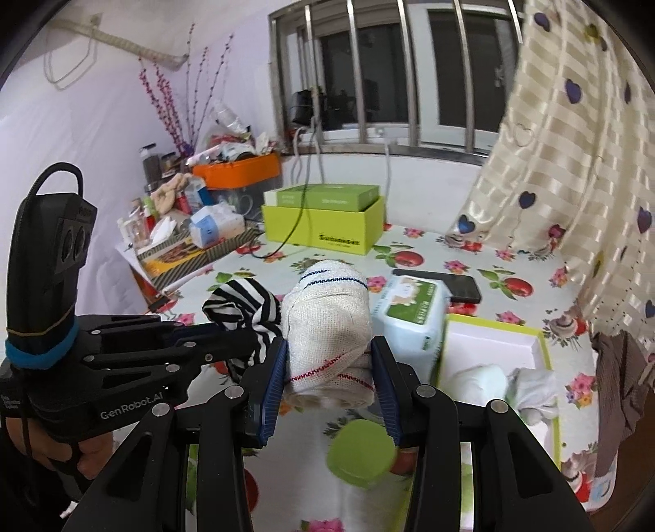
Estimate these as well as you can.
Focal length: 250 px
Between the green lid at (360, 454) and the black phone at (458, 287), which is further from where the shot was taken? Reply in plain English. Seen from the camera, of the black phone at (458, 287) and the green lid at (360, 454) the further one is the black phone.
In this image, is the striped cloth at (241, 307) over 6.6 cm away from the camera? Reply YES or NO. YES
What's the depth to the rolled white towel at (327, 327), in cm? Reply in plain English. Looking through the camera, the rolled white towel at (327, 327) is about 10.9 cm away.
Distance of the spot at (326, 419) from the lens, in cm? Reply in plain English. The distance between the lens and the spot at (326, 419) is 24.0 cm.
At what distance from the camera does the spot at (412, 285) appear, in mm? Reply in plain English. The estimated depth of the spot at (412, 285) from the camera is 316 mm.
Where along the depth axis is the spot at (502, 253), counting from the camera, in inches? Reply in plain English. From where the picture was taken, the spot at (502, 253) is about 19.9 in away.
